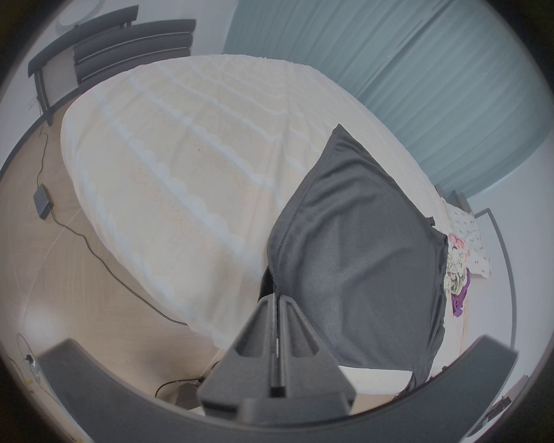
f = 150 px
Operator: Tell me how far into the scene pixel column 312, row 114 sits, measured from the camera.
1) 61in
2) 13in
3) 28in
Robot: 2
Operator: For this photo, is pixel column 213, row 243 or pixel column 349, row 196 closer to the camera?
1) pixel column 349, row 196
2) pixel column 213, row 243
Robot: 2
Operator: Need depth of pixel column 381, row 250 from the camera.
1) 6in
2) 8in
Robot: 2
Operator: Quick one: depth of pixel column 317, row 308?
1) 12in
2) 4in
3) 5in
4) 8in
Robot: 3
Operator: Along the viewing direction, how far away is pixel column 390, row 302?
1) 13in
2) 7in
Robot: 2
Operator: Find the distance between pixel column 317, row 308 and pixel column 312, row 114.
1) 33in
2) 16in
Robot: 2
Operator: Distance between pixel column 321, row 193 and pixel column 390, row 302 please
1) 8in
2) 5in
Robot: 1
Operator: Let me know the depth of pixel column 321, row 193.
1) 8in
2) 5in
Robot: 1
